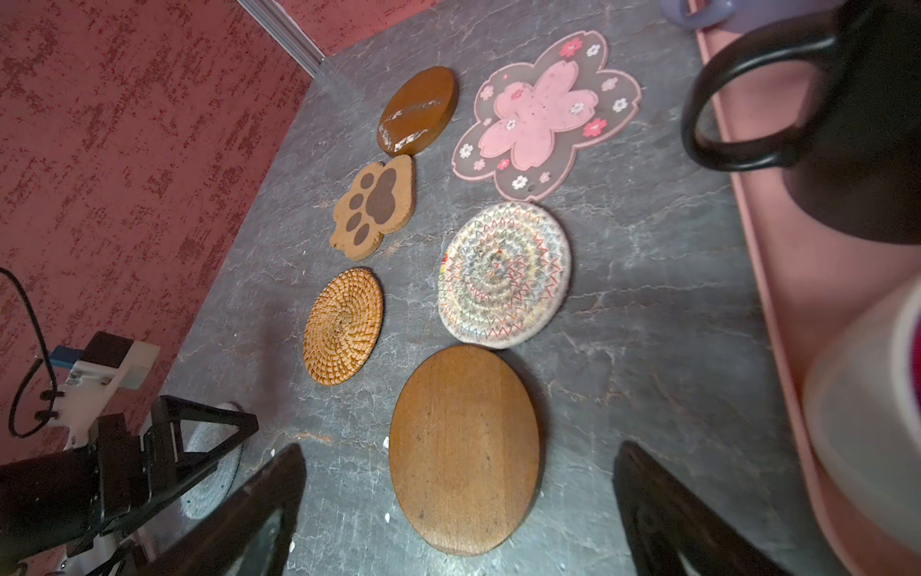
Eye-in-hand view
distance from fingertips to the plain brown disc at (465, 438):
11.4 cm
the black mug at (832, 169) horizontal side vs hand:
Right
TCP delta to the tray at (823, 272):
Right: 16.6 cm, up: 2.5 cm, forward: 6.7 cm
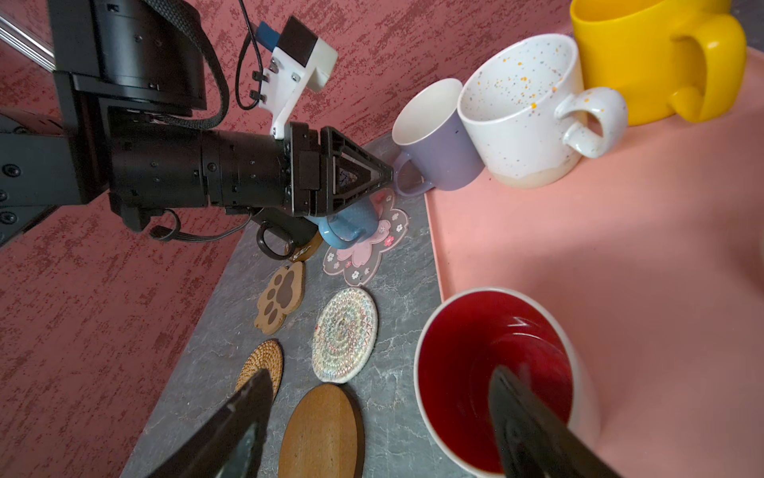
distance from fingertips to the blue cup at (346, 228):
26.5 cm
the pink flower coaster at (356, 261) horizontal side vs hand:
Left
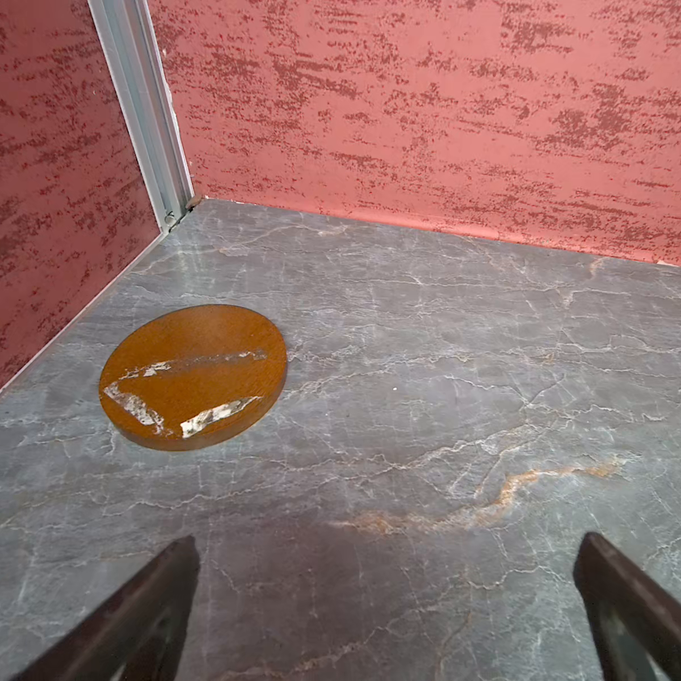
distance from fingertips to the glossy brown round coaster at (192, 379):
19.0 cm
